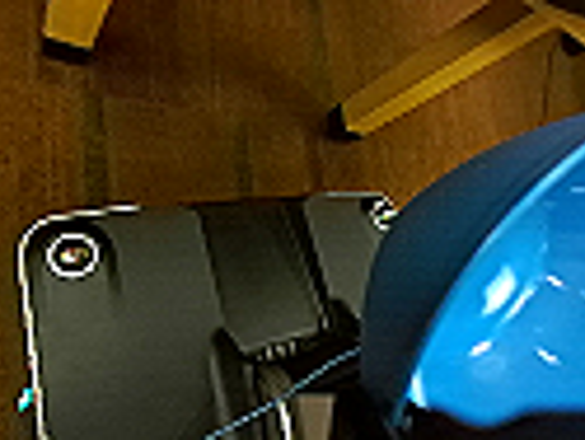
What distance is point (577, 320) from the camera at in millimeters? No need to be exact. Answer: Approximately 174 mm.
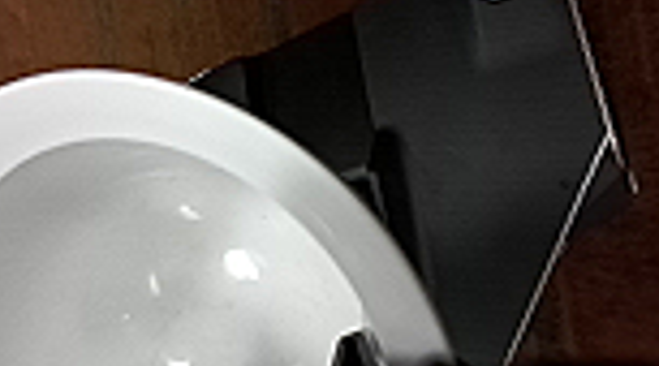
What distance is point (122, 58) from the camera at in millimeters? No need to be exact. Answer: Approximately 1156 mm.
